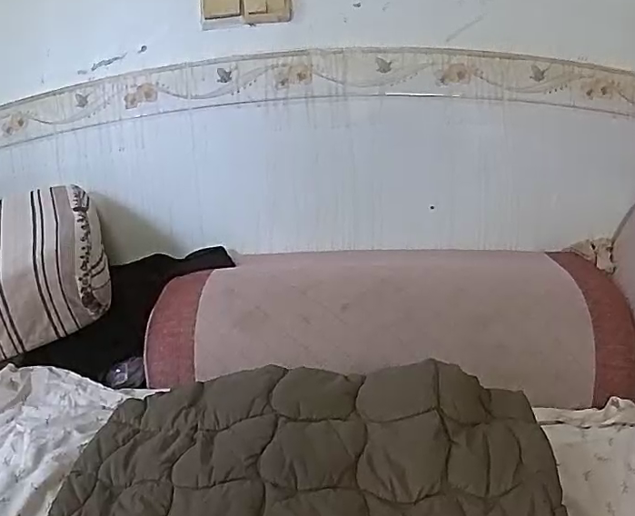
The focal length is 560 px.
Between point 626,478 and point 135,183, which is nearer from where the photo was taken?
point 626,478

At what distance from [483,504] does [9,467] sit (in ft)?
2.085

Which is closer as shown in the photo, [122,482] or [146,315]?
[122,482]

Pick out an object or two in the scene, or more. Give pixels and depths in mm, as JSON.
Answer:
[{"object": "quilted olive-brown jacket", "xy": [313, 494], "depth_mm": 488}]

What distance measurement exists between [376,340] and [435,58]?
1.893 ft

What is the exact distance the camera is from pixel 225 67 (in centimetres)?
106.1

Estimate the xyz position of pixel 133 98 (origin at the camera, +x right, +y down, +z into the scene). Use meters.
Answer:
(-0.362, -0.344, 1.078)

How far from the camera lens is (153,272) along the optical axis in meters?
1.029

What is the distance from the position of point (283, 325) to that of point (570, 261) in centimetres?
56.2

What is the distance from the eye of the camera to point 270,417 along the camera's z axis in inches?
22.99

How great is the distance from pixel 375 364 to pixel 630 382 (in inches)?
16.98

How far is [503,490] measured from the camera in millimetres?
508

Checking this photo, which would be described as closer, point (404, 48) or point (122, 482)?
point (122, 482)

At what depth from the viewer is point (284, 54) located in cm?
104.9

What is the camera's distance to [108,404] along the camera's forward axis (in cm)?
82.2

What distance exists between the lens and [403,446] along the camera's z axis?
1.781 ft

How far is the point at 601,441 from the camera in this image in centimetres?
71.0

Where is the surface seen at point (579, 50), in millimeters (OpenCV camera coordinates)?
(524, -456, 1005)
